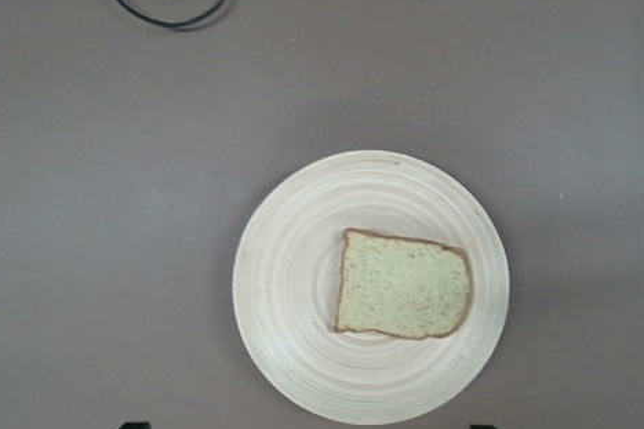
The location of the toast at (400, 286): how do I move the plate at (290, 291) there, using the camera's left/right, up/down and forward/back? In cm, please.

12.4 cm to the right, then 0.7 cm up, then 1.7 cm back

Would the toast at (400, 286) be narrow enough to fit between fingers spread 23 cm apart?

yes

